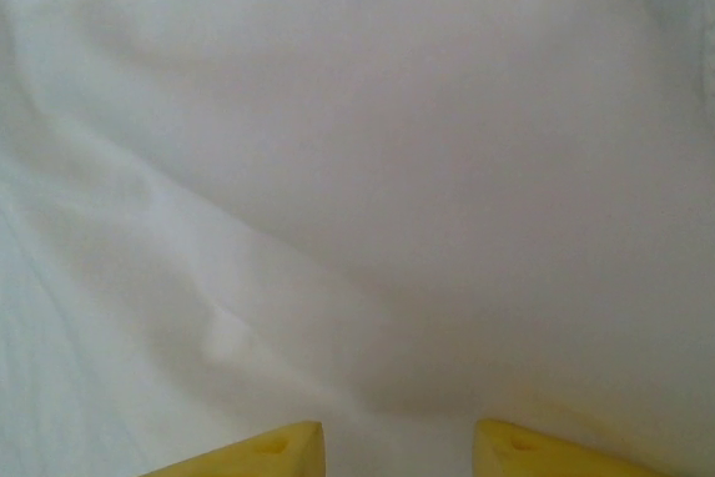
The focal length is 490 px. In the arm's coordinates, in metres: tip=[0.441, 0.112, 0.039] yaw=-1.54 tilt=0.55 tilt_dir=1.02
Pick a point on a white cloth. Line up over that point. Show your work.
White cloth: pixel (398, 204)
Going straight down, the gripper lands at: (435, 405)
Gap right in the picture ≈ -0.009 m
Gap up in the picture ≈ 0.044 m
Picture right, in the arm's axes = (cos(yaw), sin(yaw)) = (cos(-1.54), sin(-1.54)) = (0.031, -1.000)
Picture up, in the arm's axes = (-sin(yaw), cos(yaw)) = (1.000, 0.031)
Move = gap right × picture right + gap up × picture up = -0.009 × (0.031, -1.000) + 0.044 × (1.000, 0.031) = (0.044, 0.010) m
Goal = tip + move = (0.441, 0.112) + (0.044, 0.010) = (0.485, 0.122) m
Length of the move = √(0.044² + 0.010²) = 0.045 m
Lined up to begin with (within 0.02 m)? 0.045 ≥ 0.02, so no
